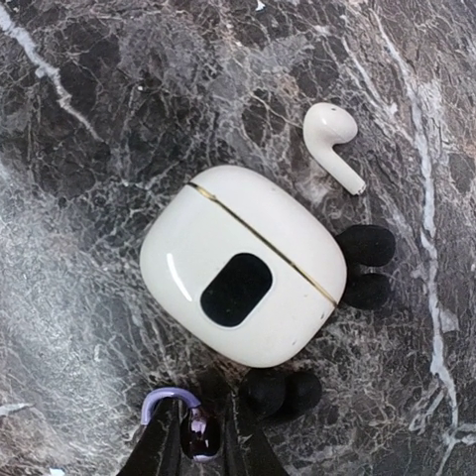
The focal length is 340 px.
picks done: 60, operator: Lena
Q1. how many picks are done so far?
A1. 60 picks

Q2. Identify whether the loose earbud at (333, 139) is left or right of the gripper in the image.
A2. Right

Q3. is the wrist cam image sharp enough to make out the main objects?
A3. Yes, it's a bit soft but the main objects are clear.

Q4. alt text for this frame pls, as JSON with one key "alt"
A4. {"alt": "A white earbud case with a gold seam and a black oval panel, with a white earbud lying nearby and a purple hooked item at the gripper"}

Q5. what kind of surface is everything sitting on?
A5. A dark grey and brown marble-patterned surface with pale veins.

